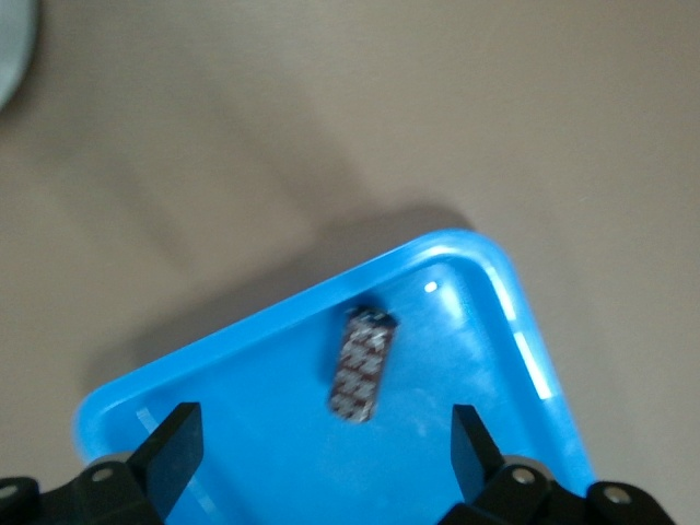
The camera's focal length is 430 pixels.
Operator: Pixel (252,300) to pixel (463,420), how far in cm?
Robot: 15.3
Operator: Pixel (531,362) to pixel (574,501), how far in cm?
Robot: 13.3
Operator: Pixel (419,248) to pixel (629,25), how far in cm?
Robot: 15.9
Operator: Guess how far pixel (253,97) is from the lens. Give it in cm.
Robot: 22.2
